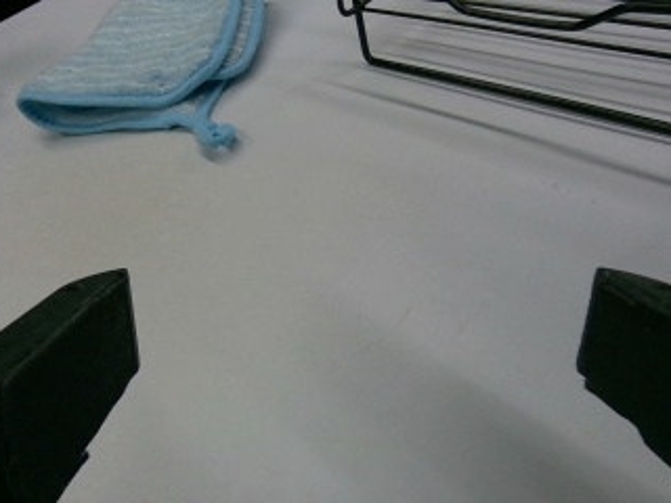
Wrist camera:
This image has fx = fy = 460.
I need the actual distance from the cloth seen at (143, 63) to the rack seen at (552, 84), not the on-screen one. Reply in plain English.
The segment joining the cloth seen at (143, 63) and the rack seen at (552, 84) has a length of 0.242m.
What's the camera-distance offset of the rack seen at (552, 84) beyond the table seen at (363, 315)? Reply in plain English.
Depth-wise, the rack seen at (552, 84) exceeds the table seen at (363, 315) by 0.061m.
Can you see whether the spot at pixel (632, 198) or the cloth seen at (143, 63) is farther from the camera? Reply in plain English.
Comparing how far the spot at pixel (632, 198) and the cloth seen at (143, 63) are from the camera, the farther is the cloth seen at (143, 63).
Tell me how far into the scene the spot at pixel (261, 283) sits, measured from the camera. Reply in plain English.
The picture puts the spot at pixel (261, 283) at a depth of 0.182m.
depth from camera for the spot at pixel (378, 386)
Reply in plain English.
The spot at pixel (378, 386) has a depth from the camera of 0.146m.
